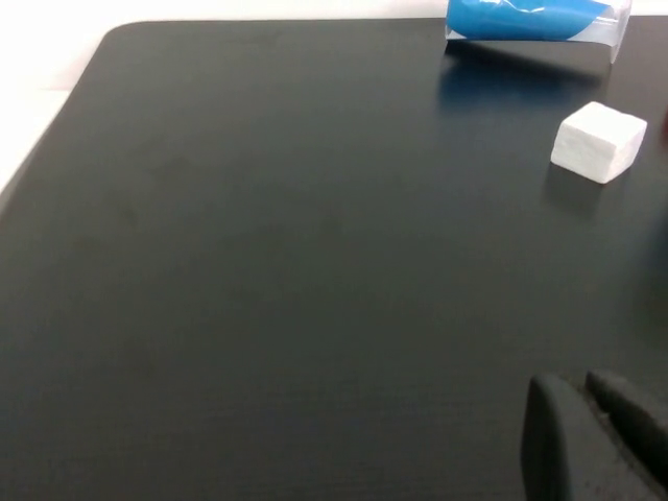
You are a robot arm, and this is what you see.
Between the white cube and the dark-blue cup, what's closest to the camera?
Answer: white cube
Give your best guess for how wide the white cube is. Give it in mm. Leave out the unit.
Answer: 47
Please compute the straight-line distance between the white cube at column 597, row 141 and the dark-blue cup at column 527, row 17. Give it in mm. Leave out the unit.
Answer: 182
